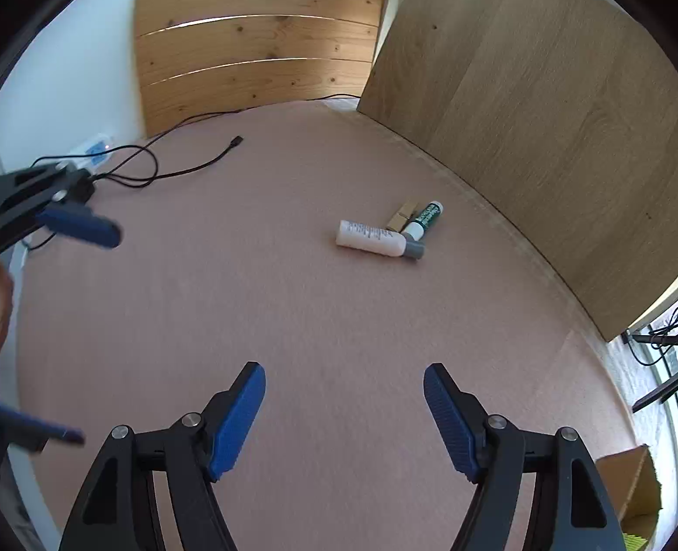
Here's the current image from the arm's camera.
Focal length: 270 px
What is the distance between the loose plug near (235,142) and pixel (235,158), measured point to point?
A string stretched from the loose plug near (235,142) to pixel (235,158) would measure 1.4 inches.
the grey cap near (414,248) vs pixel (235,158), which is further away
Ranking the grey cap near (414,248) and pixel (235,158) by depth, the farther comes out as pixel (235,158).
From the camera, how far is the green tube near (424,217)?
Looking through the camera, the green tube near (424,217) is about 9.3 inches away.
At what distance from the camera does the loose plug near (235,142) appear?
From the viewpoint of this photo, the loose plug near (235,142) is 11.8 inches away.
What distance separates pixel (318,209) from the camera?
The estimated depth of pixel (318,209) from the camera is 9.6 inches.
Calculate the distance from the green tube near (424,217) to the small tan block near (401,217).
Straight-line distance, the green tube near (424,217) to the small tan block near (401,217): 0.9 inches.
Estimate how far from the lens the tall wooden board near (537,124) is.
The z-distance from the camera to the tall wooden board near (537,124) is 8.7 inches.
